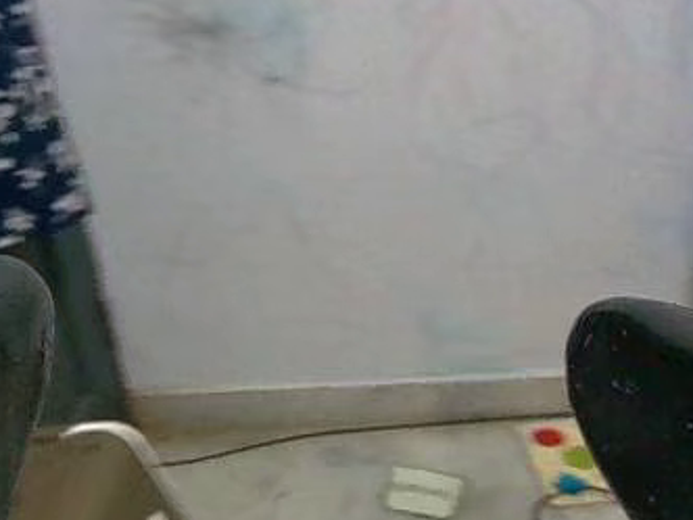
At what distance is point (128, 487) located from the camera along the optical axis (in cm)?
33.2

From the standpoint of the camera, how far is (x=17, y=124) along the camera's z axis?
99.0 cm

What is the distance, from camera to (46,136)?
102.9 centimetres

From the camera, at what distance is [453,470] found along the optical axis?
50.94 inches

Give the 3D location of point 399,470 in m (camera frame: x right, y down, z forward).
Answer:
(0.079, 0.318, 1.301)

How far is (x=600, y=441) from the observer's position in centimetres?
10.1

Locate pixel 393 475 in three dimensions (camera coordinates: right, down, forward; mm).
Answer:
(69, 323, 1295)

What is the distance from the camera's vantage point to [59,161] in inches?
41.29

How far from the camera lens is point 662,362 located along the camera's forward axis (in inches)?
3.51

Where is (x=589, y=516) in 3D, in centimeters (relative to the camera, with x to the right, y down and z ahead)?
(32.8, 34.9, 119.2)

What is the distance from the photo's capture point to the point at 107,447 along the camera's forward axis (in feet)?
1.099

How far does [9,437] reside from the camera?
0.277 ft
